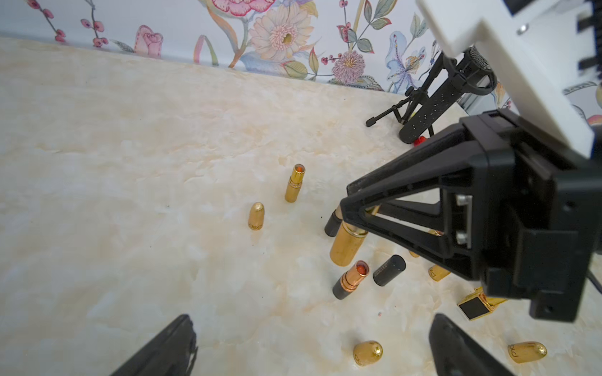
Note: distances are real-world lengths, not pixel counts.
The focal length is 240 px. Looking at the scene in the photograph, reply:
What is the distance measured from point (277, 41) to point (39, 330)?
0.570 m

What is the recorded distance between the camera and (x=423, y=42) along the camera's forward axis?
632 mm

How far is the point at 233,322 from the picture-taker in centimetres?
24.5

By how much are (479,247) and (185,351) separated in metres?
0.127

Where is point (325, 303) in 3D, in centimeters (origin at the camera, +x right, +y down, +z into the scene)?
(2.9, 12.5, 27.7)

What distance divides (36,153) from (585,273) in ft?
1.564

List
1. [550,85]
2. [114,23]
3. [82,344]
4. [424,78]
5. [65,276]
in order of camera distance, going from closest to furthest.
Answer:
[550,85]
[82,344]
[65,276]
[114,23]
[424,78]

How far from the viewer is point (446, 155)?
0.111m

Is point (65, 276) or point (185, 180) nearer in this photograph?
point (65, 276)

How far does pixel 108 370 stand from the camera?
0.204m

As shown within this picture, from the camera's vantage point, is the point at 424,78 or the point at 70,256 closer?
the point at 70,256

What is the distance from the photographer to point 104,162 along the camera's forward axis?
0.320 metres

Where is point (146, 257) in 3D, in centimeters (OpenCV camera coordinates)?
(-16.2, 6.9, 26.3)

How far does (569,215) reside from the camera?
0.241 feet

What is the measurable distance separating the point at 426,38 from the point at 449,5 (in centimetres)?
68.1

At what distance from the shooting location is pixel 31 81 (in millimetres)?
371

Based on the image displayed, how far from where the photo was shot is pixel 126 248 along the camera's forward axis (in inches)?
10.41

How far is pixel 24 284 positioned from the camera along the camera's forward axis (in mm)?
227

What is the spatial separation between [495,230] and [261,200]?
0.923 ft

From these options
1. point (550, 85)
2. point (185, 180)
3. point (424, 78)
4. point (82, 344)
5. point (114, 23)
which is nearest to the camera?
point (550, 85)

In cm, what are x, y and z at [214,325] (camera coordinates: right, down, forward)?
(-8.4, 12.6, 24.0)

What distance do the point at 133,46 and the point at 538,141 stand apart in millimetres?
640
